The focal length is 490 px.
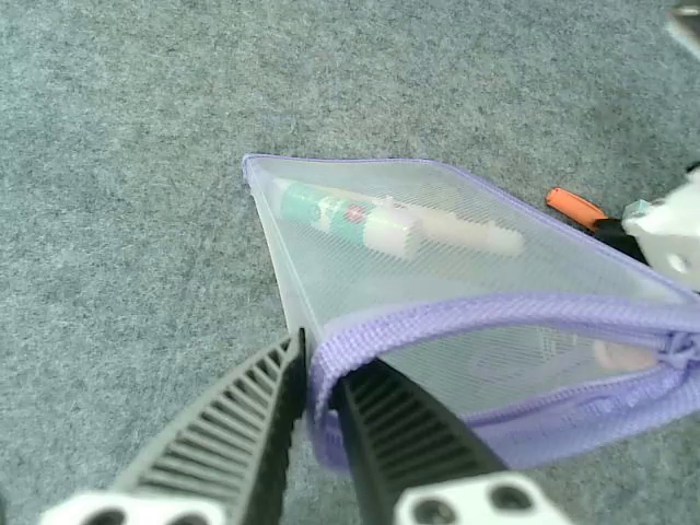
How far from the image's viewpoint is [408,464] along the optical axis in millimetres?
87

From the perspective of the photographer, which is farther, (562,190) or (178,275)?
(562,190)

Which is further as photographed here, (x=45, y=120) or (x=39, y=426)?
(x=45, y=120)

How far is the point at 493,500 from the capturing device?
7.4 cm

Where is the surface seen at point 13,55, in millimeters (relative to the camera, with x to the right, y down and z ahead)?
(-201, -124, 295)

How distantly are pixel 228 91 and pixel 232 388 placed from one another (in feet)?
0.811

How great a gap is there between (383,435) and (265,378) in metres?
0.032

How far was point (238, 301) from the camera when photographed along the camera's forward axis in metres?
0.279

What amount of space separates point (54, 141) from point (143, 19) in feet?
0.321

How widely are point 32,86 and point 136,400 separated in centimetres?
19.4

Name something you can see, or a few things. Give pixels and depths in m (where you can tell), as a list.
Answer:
- orange-capped pen (574, 203): 0.318 m
- pouch (459, 275)

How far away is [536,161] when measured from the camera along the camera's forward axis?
0.334m

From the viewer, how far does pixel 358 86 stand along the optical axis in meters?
0.327

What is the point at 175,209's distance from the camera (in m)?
0.286

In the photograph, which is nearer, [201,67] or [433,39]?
[201,67]

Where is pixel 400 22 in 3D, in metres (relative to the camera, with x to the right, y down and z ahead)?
(0.037, -0.167, 0.345)

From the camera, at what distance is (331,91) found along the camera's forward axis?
1.058 ft

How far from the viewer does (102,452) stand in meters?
0.250
